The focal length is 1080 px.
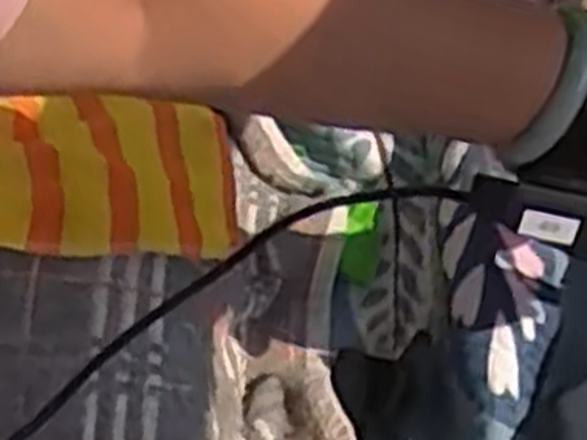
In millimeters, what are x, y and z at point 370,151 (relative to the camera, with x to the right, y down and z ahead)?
(53, -47, 737)

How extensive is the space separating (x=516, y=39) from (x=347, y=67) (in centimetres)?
9.2

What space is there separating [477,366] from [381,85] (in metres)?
0.192

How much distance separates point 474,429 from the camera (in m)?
0.587

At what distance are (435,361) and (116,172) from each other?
8.27 inches

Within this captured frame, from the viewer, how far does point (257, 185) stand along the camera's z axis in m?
0.708

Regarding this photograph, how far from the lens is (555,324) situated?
633 millimetres

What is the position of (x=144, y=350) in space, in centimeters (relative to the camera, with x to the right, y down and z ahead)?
(-7.5, 6.6, 54.3)

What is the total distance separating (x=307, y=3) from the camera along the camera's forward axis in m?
0.388

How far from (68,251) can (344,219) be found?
206 mm

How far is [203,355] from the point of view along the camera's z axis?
575 mm

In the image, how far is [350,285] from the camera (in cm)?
69.8

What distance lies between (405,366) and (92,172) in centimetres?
21.3

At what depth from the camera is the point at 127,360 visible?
21.26 inches

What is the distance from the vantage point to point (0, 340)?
536mm

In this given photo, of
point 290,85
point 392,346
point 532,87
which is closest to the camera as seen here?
point 532,87

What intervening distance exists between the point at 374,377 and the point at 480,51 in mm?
273

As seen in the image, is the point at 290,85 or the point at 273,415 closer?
the point at 290,85

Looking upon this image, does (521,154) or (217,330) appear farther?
(217,330)

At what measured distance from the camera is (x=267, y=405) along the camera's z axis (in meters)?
0.628

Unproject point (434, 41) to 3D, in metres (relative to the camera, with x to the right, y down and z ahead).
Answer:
(0.057, -0.073, 0.438)

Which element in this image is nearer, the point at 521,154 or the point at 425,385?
the point at 521,154

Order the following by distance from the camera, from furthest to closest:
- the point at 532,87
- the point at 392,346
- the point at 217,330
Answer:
the point at 392,346 → the point at 217,330 → the point at 532,87
